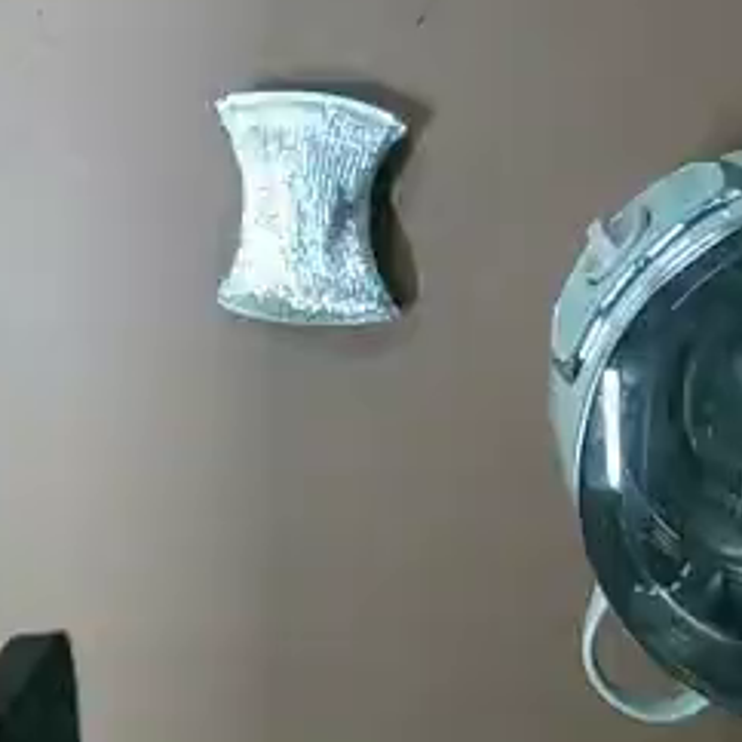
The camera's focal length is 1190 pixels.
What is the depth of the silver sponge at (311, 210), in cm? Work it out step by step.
Actual span: about 11.8 cm
Edge pixels: (311, 93), (311, 323)
Span in pixels = 323 - 93 = 230 px
Depth = focal length * actual span / span in pixels = 1190 * 11.8 / 230 = 61.1 cm
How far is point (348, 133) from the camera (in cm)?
58.9
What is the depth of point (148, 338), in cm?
62.6
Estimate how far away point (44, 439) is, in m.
0.64
